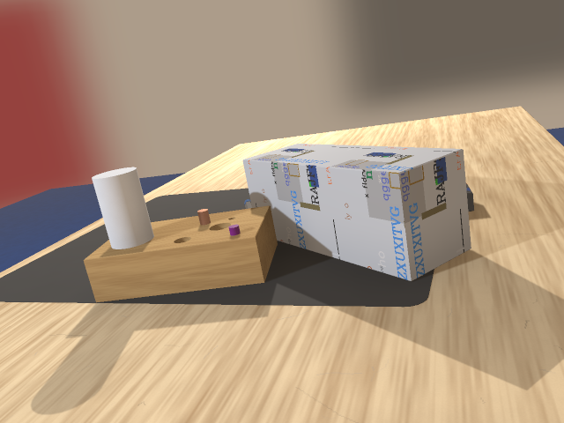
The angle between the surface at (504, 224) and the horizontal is 0°.
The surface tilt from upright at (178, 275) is 0°.
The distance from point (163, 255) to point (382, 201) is 18 centimeters.
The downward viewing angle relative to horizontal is 16°.
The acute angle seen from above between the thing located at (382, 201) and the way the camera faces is 33°.
